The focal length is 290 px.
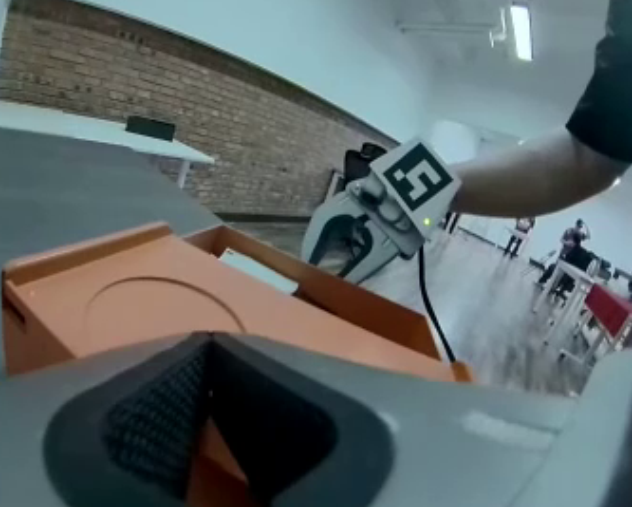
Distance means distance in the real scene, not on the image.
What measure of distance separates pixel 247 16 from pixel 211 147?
3.398 feet

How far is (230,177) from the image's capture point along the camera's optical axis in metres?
2.31

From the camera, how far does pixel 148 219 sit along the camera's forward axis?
0.39 meters

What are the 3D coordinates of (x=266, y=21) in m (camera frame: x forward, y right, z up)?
(1.700, -0.240, 1.700)

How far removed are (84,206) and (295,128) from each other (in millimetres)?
2561

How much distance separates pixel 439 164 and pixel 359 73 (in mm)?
3102

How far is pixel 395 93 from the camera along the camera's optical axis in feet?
11.51

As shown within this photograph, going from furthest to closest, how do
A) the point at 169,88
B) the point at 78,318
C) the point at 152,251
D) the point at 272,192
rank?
1. the point at 272,192
2. the point at 169,88
3. the point at 152,251
4. the point at 78,318

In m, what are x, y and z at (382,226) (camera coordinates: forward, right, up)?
(0.329, 0.073, 0.028)

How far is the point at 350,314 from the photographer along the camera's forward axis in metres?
0.30

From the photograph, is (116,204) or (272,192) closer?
(116,204)

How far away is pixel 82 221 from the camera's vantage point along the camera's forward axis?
0.944 feet

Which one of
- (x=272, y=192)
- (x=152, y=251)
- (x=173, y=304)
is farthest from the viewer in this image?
(x=272, y=192)

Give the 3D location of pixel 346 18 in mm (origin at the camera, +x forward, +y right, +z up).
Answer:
(2275, 461, 2169)

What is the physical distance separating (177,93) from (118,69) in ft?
1.48

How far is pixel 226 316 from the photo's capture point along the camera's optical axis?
157 millimetres

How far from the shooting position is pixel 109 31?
3.367 ft

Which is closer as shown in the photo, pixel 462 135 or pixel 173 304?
pixel 173 304

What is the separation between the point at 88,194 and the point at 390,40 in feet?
12.29

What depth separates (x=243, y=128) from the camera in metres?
2.16

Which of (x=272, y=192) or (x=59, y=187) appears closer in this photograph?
(x=59, y=187)

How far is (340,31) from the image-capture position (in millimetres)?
2301

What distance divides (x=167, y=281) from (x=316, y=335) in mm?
94
